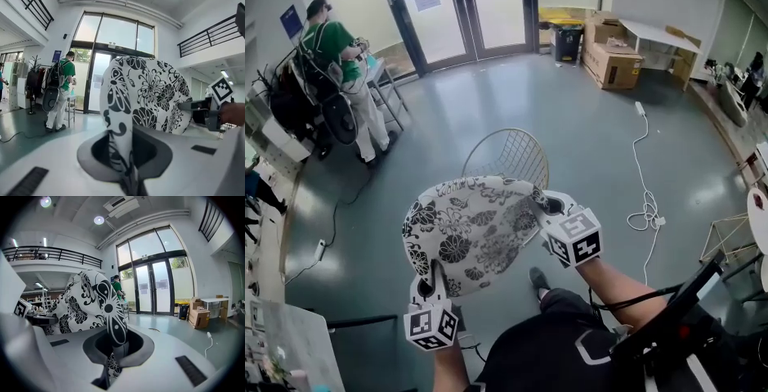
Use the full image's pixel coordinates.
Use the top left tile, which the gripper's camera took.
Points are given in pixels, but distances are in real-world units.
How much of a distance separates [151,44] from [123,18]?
5.144ft

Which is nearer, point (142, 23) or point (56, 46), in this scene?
point (56, 46)

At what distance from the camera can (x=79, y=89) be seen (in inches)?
91.27

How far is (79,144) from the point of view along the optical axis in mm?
1143

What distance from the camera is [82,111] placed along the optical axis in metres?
2.428

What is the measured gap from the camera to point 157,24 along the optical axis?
224.2 cm

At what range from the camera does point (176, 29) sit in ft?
7.918

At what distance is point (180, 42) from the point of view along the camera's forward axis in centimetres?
244.5

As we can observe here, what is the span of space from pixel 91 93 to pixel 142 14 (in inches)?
147.26

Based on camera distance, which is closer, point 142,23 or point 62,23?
point 62,23

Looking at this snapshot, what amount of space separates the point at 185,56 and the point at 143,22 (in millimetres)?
2296

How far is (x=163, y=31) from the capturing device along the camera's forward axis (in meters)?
2.336

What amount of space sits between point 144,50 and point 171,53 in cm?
117.3

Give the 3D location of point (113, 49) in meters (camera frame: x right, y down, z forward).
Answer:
(-0.298, -1.631, 2.328)

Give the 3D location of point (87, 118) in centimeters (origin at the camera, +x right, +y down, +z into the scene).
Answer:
(-101.8, 60.4, 215.9)

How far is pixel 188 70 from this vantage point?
2.852m

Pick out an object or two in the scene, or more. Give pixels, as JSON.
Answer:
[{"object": "fabric", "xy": [119, 134]}]
